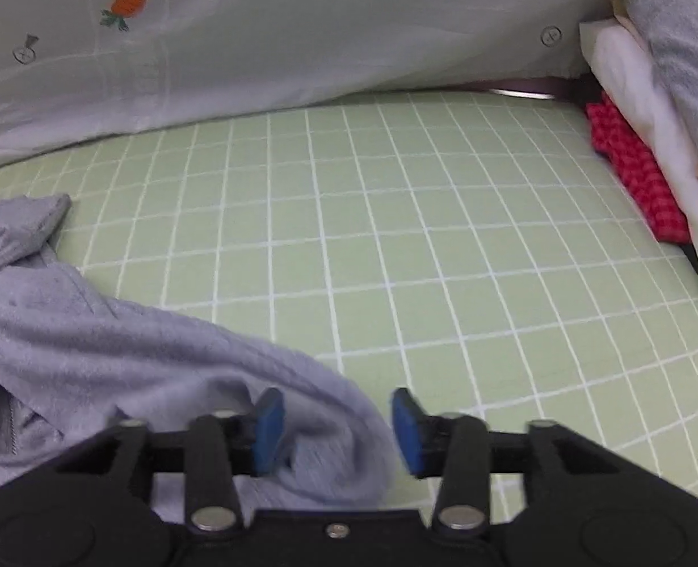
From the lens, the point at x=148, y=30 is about 0.316 meters away.
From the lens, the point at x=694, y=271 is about 0.297 meters away.
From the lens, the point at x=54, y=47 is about 0.300 meters away.
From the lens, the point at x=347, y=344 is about 0.253 meters away.
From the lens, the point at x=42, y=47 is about 0.296 meters away.
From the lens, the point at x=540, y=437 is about 0.080 meters away.
